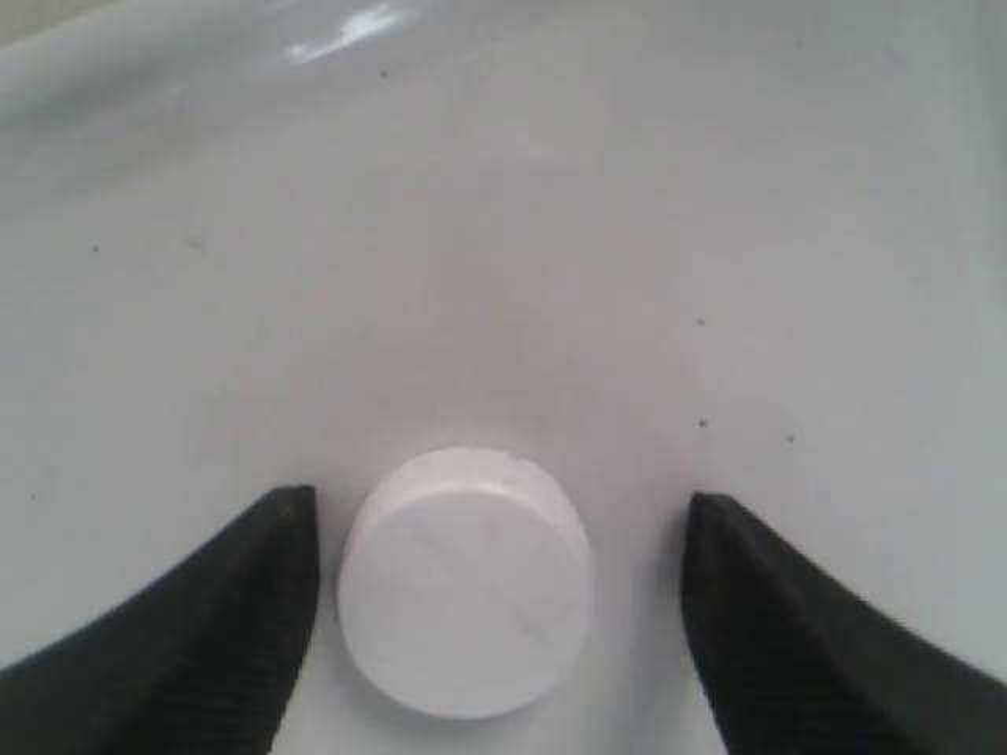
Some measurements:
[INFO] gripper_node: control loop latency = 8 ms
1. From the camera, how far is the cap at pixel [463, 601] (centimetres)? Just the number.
11.0
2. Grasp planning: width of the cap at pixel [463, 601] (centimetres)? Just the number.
3.6
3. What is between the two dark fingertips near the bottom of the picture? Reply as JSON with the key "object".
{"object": "white round disc, like a cap or tablet"}
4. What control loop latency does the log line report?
8 ms
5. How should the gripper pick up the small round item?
Close the fingers gently on its opposite sides, then lift it straight up.
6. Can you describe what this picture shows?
A small round white object sits on a pale, speckled surface between two dark, blurry gripper fingers.
